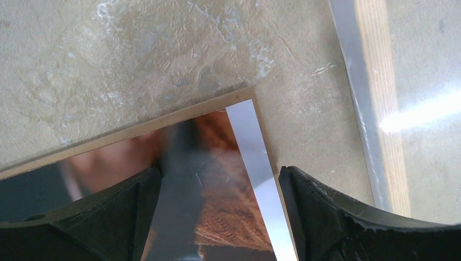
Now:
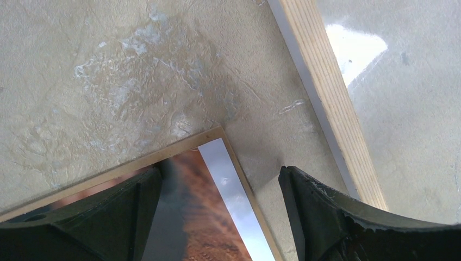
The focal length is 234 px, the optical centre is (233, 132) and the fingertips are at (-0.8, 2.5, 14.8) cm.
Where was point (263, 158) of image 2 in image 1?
[289, 122]
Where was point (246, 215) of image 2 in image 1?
[266, 180]
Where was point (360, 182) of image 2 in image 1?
[386, 152]
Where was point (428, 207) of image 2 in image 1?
[435, 180]
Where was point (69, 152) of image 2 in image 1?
[83, 104]
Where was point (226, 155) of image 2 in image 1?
[254, 118]
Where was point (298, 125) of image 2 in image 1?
[328, 89]
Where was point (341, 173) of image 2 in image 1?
[362, 143]
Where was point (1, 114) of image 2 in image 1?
[6, 54]
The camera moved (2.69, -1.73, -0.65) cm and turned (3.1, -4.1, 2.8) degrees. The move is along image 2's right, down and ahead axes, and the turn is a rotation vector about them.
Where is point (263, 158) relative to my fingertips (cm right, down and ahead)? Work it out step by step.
Match in image 1: (289, 122)
Lens distortion: small
Corrected for the turn = (289, 122) rotated by (-3.1, 4.1, -2.8) degrees = (307, 131)
Disparity in x = 307 - 263 = 44 px
Pixels from centre = 307 - 233 = 74 px
Depth = (focal length · move right - pixels from centre · move ahead) / disparity = (234 · 2.69 - 74 · (-0.65)) / 44 = (629.46 - (-48.1)) / 44 = 677.56 / 44 = 15.4 cm
Right of the camera = (x - centre x) · depth / focal length = (263 - 233) · 15.4 / 234 = 2.0 cm
Down from the camera = (y - centre y) · depth / focal length = (158 - 132) · 15.4 / 234 = 1.7 cm
From the fingertips = (right, down, depth) - fingertips = (2.0, 1.7, 15.4) - (-0.8, 2.5, 14.8) = (2.8, -0.8, 0.6) cm
Is that point where the fingertips would close? maybe
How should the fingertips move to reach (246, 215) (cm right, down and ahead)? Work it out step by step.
Match in image 1: (266, 180)
Lens distortion: small
Corrected for the turn = (266, 180) rotated by (-3.1, 4.1, -2.8) degrees = (287, 192)
Disparity in x = 287 - 246 = 41 px
Pixels from centre = 287 - 233 = 54 px
Depth = (focal length · move right - pixels from centre · move ahead) / disparity = (234 · 2.69 - 54 · (-0.65)) / 41 = (629.46 - (-35.1)) / 41 = 664.56 / 41 = 16.2 cm
Right of the camera = (x - centre x) · depth / focal length = (246 - 233) · 16.2 / 234 = 0.9 cm
Down from the camera = (y - centre y) · depth / focal length = (215 - 132) · 16.2 / 234 = 5.7 cm
From the fingertips = (right, down, depth) - fingertips = (0.9, 5.7, 16.2) - (-0.8, 2.5, 14.8) = (1.7, 3.2, 1.4) cm
Is that point where the fingertips would close? no
